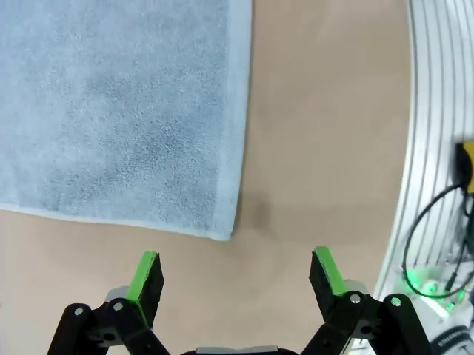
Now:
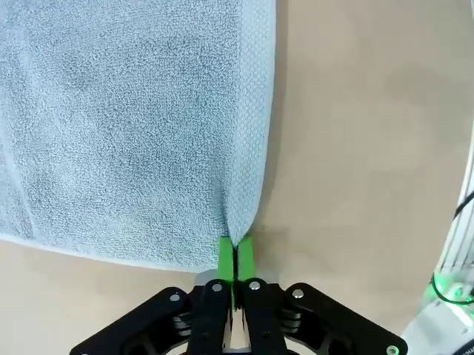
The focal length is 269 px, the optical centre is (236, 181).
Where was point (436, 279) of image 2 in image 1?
[409, 274]
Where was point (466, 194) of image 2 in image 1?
[433, 194]
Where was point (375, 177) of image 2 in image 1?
[322, 159]
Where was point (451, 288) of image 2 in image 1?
[426, 284]
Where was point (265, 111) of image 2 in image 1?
[239, 112]
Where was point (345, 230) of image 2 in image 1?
[301, 200]
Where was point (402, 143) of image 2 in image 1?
[342, 135]
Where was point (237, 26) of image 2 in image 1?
[222, 55]
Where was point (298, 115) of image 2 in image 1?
[262, 114]
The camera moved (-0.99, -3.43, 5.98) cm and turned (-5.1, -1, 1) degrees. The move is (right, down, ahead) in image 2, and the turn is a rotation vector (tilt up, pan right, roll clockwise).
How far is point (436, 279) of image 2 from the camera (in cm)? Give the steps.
Match in image 1: (409, 274)
Lens distortion: too large to triangulate
Estimated depth ≈ 31.9 cm
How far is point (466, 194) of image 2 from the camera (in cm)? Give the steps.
Match in image 1: (433, 194)
Lens distortion: too large to triangulate
Estimated depth ≈ 28.9 cm
